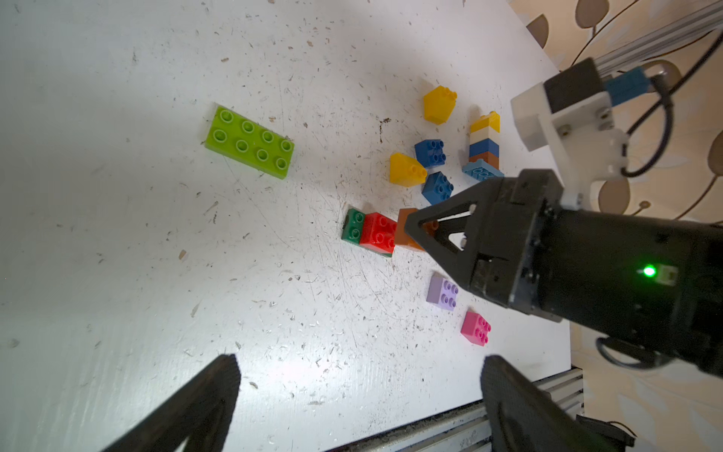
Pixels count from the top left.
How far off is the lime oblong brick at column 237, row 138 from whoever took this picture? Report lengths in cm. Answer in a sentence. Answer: Its depth is about 19.9 cm.
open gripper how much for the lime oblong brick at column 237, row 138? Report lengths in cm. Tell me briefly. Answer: Probably around 3.3 cm.
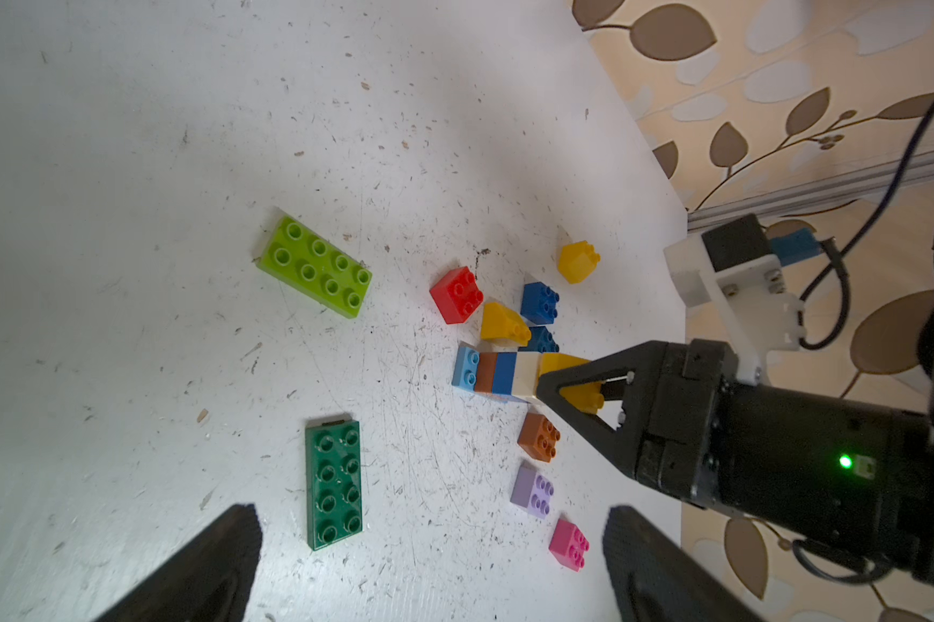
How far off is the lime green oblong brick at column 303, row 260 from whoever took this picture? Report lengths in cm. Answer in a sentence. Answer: Its depth is about 20.7 cm.
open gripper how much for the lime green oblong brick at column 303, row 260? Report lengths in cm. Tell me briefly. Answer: Probably around 3.3 cm.
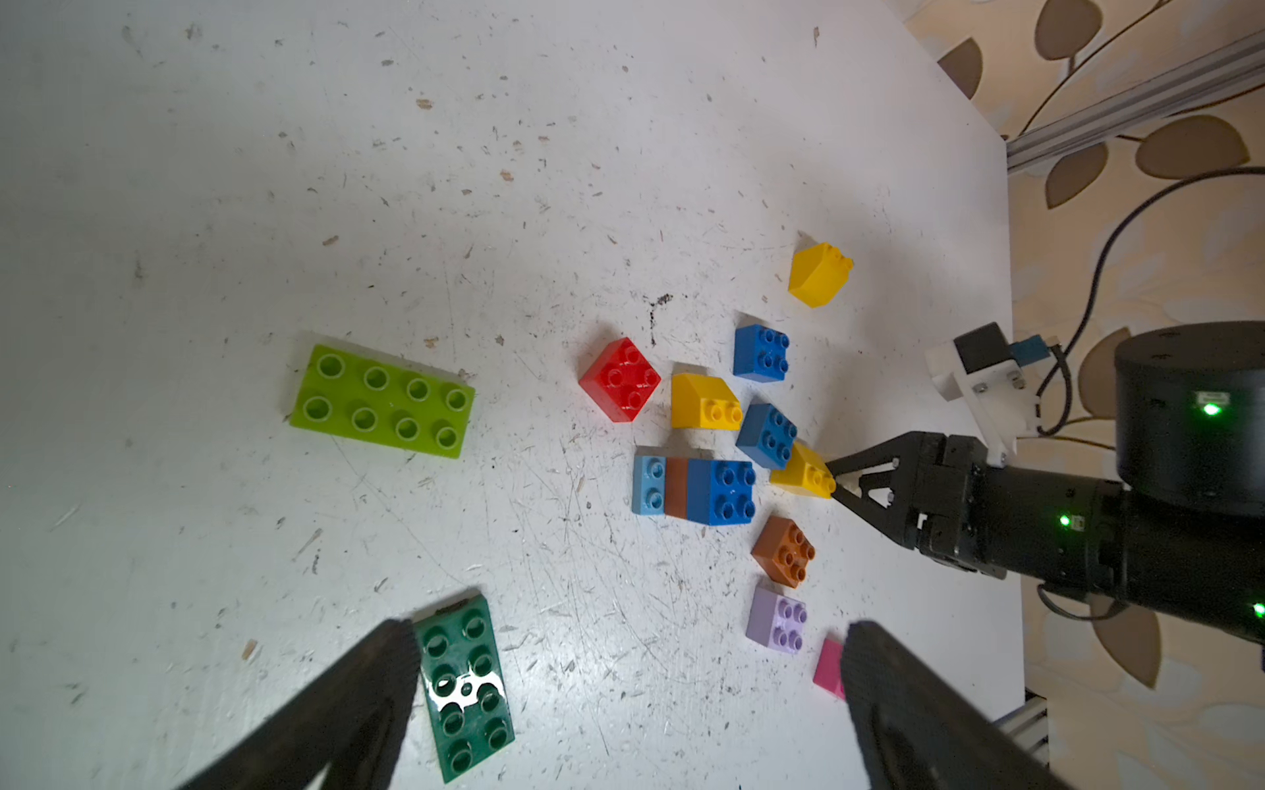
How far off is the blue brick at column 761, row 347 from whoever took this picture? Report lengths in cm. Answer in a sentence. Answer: Its depth is about 29.7 cm.
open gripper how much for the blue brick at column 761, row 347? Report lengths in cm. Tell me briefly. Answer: Probably around 3.7 cm.
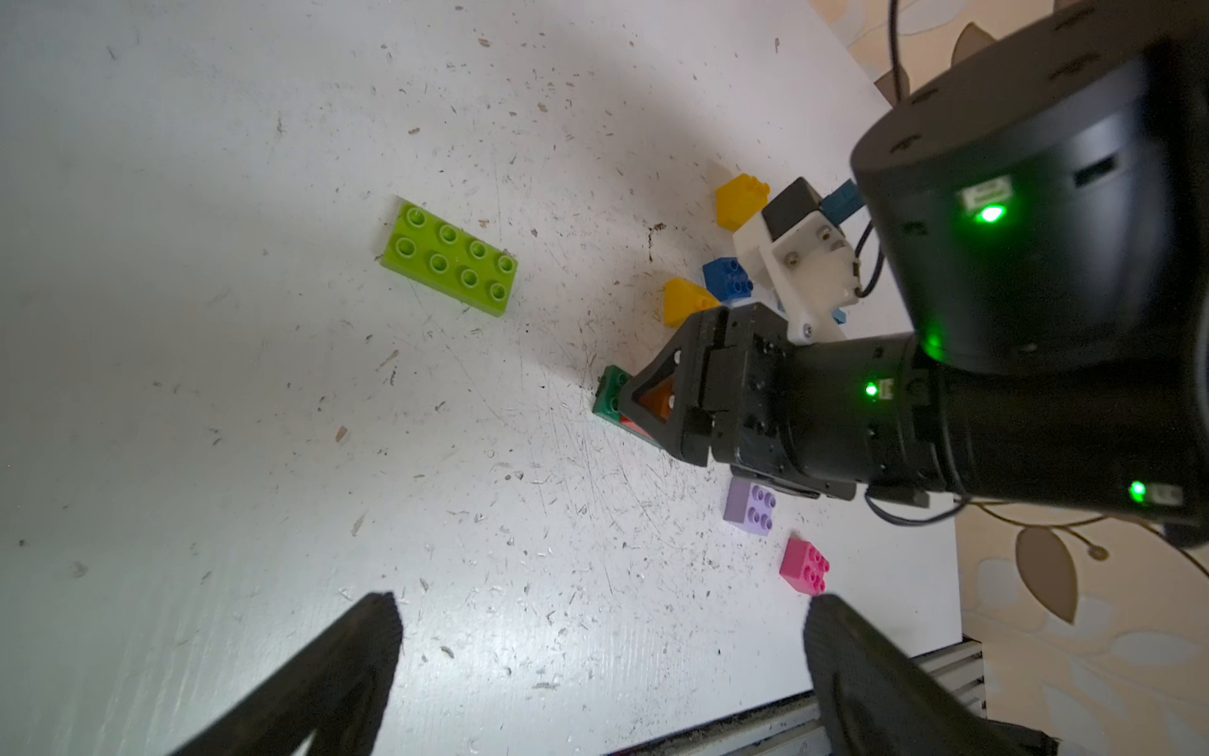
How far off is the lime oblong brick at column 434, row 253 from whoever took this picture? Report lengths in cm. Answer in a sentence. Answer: Its depth is about 21.2 cm.
